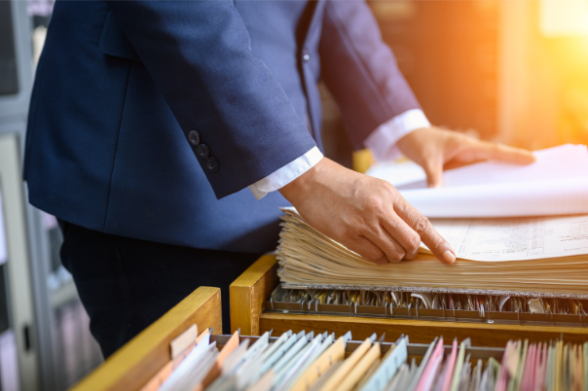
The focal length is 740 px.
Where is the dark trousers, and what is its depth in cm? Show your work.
Position in the image: (141, 279)
Endpoints: (75, 281), (258, 256)
Size in pixels = sqrt((258 - 75)^2 + (281 - 256)^2) = 185 px
True size: about 23.7 cm
Distance = focal length * true size / size in pixels = 740 * 23.7 / 185 = 94.8 cm
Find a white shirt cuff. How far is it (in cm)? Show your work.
Position in the image: (286, 173)
Endpoints: (253, 194), (320, 153)
Size in pixels = sqrt((320 - 253)^2 + (194 - 153)^2) = 79 px
True size: about 8.5 cm
Distance = focal length * true size / size in pixels = 740 * 8.5 / 79 = 79.6 cm
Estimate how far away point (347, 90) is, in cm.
124.6
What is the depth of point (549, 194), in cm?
85.6
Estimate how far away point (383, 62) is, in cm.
123.6
